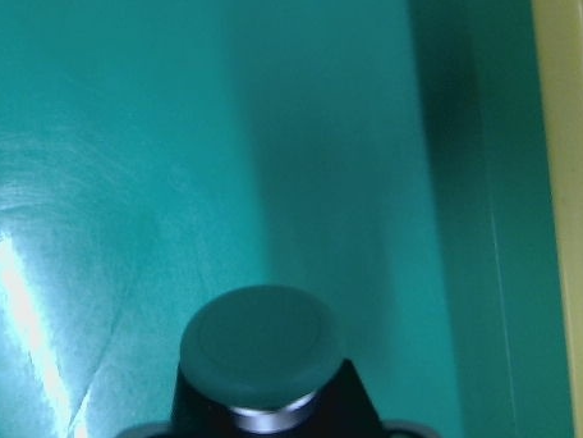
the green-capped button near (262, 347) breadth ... 4.0 cm
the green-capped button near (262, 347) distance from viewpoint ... 14.5 cm
